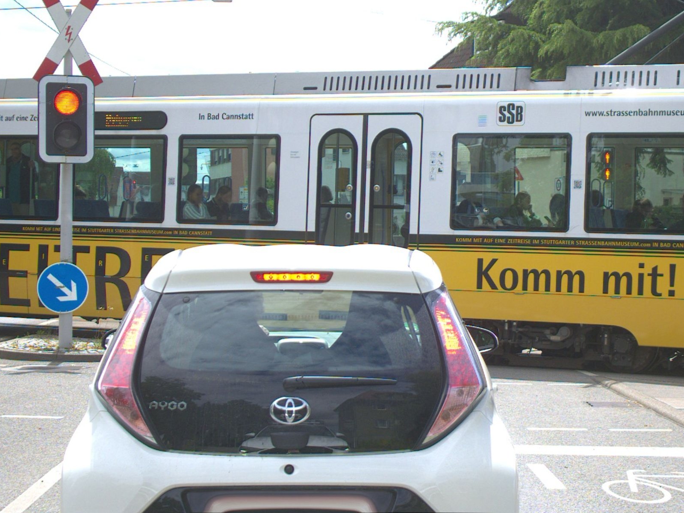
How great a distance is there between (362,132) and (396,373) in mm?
13386

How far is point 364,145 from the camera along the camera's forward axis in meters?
21.1

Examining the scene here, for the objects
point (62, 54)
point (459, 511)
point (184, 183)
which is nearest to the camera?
point (459, 511)

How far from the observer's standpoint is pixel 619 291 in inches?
678

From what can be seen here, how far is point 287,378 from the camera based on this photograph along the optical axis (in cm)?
514

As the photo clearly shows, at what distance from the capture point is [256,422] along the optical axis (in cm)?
493

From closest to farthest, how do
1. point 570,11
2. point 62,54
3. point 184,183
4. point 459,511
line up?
1. point 459,511
2. point 62,54
3. point 184,183
4. point 570,11

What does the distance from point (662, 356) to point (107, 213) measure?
28.0ft

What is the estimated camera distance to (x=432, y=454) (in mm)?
4938

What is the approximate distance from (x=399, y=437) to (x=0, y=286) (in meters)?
16.6

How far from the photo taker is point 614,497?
8.58 m

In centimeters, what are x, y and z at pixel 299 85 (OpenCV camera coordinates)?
(-56, -224, 1932)

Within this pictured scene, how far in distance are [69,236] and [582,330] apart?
288 inches

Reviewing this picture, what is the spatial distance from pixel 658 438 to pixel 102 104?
8.34 meters

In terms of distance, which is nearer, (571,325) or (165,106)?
(571,325)

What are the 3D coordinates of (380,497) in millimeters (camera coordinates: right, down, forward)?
(130, 807, 4941)

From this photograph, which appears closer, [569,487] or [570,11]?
[569,487]

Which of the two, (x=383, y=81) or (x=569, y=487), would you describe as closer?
(x=569, y=487)

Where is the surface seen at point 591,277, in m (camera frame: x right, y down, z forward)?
(2.95, 0.24, 17.26)

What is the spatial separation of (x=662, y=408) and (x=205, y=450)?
917cm

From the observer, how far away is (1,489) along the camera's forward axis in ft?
28.3

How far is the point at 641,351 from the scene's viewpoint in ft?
58.2

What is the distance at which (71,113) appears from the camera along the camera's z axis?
16982 mm
